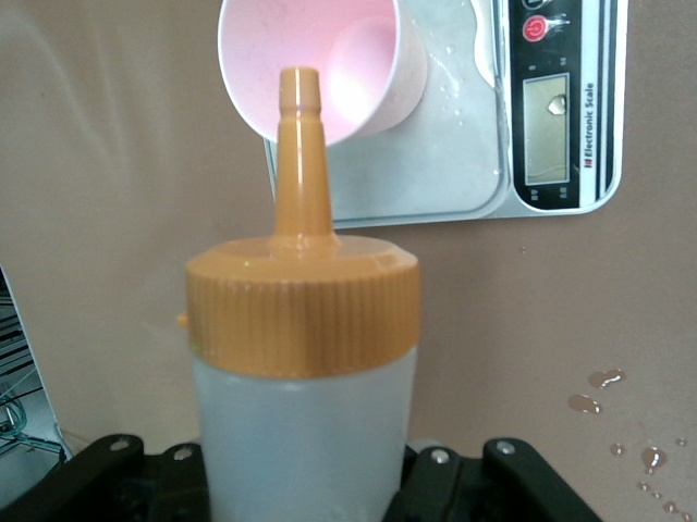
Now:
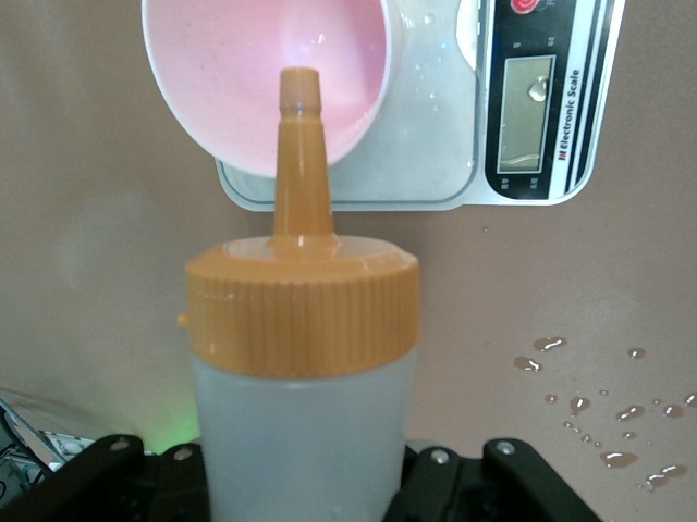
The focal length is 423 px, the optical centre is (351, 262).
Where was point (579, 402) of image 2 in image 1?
[655, 457]
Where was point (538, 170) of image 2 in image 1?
[566, 179]
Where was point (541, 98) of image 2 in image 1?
[561, 112]
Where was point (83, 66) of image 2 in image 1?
[177, 125]
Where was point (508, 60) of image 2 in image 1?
[525, 81]
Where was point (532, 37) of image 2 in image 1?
[545, 60]
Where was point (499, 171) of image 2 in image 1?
[527, 183]
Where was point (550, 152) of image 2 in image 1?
[575, 161]
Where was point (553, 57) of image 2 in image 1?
[567, 74]
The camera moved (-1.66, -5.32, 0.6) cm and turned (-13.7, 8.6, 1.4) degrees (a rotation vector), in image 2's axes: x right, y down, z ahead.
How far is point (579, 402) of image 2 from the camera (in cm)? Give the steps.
Same point in image 1: (655, 457)
Lens distortion: small
Corrected for the turn = (655, 457) rotated by (13.7, -8.6, -1.4) degrees = (554, 328)
Parallax in y = 328 - 402 = -74 px
Pixels from centre = 328 - 262 = 66 px
Depth = (focal length · move down - pixels from centre · move ahead) / parallax = (423 · (-5.32) - 66 · 0.6) / (-74) = (-2250.36 - 39.6) / (-74) = -2289.96 / (-74) = 30.9 cm
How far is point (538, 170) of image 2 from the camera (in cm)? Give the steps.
Same point in image 1: (566, 179)
Lens distortion: small
Corrected for the turn = (566, 179) rotated by (13.7, -8.6, -1.4) degrees = (501, 71)
Parallax in y = 71 - 170 = -99 px
Pixels from centre = 71 - 262 = -191 px
Depth = (focal length · move down - pixels from centre · move ahead) / parallax = (423 · (-5.32) - (-191) · 0.6) / (-99) = (-2250.36 - (-114.6)) / (-99) = -2135.76 / (-99) = 21.6 cm
